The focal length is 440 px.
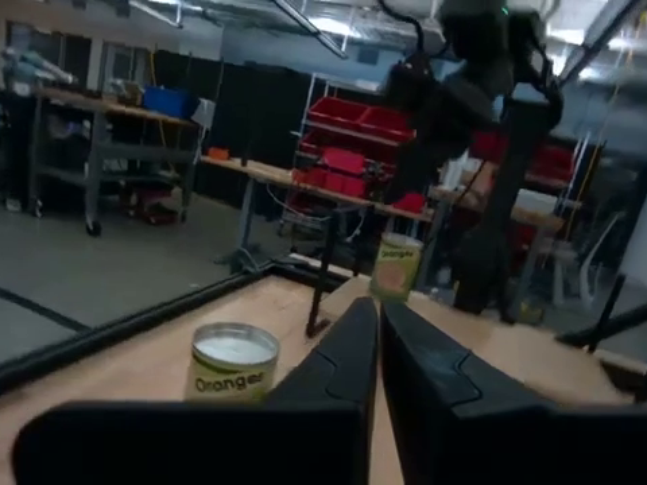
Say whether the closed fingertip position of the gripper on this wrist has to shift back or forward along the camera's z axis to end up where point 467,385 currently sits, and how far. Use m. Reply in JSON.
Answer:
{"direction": "back", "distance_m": 0.046}

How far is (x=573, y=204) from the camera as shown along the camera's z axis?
14.007 feet

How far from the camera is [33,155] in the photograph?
3.744 meters

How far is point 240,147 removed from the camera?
4149mm

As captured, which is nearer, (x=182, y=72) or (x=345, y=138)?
(x=345, y=138)

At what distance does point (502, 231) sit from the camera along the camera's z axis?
0.701 m

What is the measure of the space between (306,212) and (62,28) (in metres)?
3.072

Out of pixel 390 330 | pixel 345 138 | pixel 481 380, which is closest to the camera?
pixel 481 380

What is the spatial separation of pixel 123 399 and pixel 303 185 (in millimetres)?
3103

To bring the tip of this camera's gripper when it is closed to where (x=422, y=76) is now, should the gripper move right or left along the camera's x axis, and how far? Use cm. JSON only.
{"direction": "right", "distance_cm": 8.7}

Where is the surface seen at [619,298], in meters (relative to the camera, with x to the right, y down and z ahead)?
(0.457, 0.086, 0.648)

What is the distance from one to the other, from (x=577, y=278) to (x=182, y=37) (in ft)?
15.033

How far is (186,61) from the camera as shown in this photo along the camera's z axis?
4.593 metres

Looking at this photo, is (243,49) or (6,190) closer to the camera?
(6,190)

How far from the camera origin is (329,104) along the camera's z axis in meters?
4.210

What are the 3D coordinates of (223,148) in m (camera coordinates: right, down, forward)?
(-0.867, -0.813, 3.847)

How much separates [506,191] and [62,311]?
7.883ft

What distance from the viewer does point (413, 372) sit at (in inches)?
2.94

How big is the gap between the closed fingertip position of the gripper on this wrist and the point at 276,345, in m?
0.257

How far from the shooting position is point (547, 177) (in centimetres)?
425.6

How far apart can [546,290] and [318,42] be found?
137.09 inches

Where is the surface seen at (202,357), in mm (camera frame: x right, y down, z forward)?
(-88, 84, 322)

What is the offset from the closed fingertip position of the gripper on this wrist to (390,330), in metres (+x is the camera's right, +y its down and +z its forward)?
(-0.001, -0.002, -0.019)

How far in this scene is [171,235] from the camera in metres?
4.104

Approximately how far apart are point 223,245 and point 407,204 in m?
1.825

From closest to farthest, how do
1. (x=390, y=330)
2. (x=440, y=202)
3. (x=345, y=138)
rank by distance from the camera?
1. (x=390, y=330)
2. (x=440, y=202)
3. (x=345, y=138)
